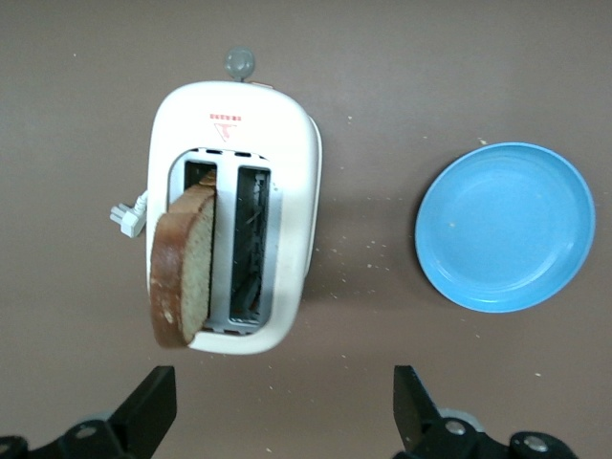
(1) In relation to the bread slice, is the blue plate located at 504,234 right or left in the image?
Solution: Right.
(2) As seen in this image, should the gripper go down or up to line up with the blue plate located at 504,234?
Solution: Up.
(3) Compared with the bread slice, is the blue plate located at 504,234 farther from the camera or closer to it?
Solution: Farther.
